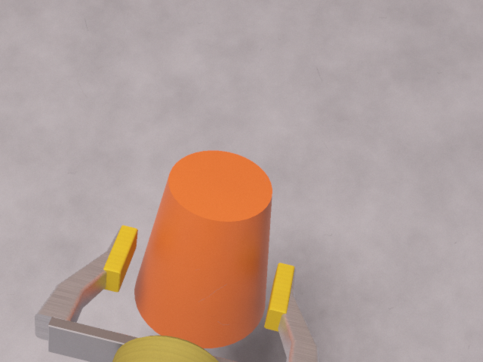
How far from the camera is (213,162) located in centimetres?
44.2

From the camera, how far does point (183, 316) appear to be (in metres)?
0.448

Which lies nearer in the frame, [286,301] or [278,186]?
[286,301]

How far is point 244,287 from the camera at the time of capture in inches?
17.47

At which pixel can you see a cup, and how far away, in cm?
[208,251], 42.0 cm

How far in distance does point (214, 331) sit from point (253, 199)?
0.272ft

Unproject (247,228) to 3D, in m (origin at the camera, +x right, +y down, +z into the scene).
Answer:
(0.003, 0.025, 0.418)

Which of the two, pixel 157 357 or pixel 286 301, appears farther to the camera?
pixel 286 301

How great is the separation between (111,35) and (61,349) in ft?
1.612

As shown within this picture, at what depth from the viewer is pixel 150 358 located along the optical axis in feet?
1.191

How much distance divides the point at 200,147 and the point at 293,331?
379mm

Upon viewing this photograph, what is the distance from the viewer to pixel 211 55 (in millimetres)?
814

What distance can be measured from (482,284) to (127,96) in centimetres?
37.8

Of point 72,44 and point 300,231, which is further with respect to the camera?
point 72,44

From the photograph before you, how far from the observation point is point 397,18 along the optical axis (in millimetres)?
824

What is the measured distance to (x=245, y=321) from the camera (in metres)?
0.462

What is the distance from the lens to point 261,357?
680 millimetres

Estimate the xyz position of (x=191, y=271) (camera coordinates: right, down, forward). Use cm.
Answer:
(-2.7, 4.8, 43.0)
